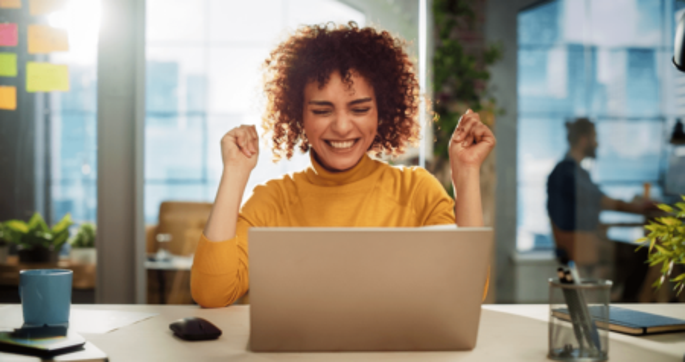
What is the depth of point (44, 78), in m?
2.607
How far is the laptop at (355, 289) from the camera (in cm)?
79.6
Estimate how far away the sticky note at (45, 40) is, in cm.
260.0
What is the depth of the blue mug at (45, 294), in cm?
99.8
